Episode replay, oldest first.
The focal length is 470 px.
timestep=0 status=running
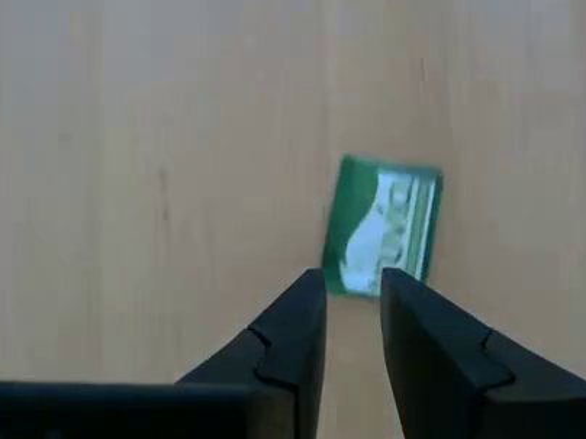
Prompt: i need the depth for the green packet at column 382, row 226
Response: Looks like 17.6 centimeters.

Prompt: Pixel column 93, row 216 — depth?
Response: The depth is 18.8 centimeters.

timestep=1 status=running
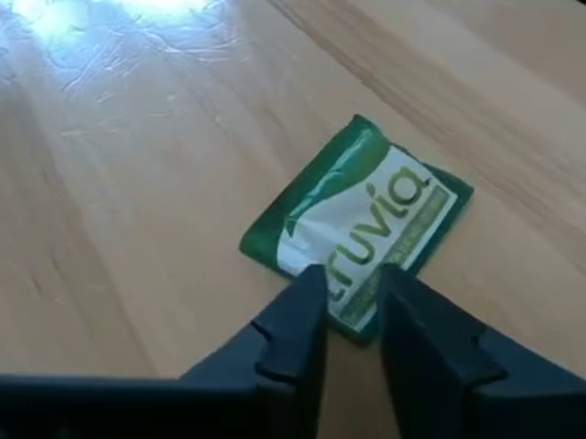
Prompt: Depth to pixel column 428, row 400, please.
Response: Pixel column 428, row 400 sits about 7.2 centimeters away.

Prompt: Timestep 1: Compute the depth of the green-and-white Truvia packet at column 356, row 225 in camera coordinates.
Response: The camera is 11.7 centimeters from the green-and-white Truvia packet at column 356, row 225.

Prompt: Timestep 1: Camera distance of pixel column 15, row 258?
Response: Estimated at 11.8 centimeters.

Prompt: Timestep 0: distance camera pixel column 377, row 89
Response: Maybe 18.1 centimeters.

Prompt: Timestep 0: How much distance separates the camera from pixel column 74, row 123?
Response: 19.0 centimeters, roughly.

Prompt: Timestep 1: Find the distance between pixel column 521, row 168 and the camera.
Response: Estimated at 12.3 centimeters.

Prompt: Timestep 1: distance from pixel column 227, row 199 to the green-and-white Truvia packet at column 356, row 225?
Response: Straight line: 3.4 centimeters.

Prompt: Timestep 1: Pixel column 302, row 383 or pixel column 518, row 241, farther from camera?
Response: Pixel column 518, row 241 is deeper.

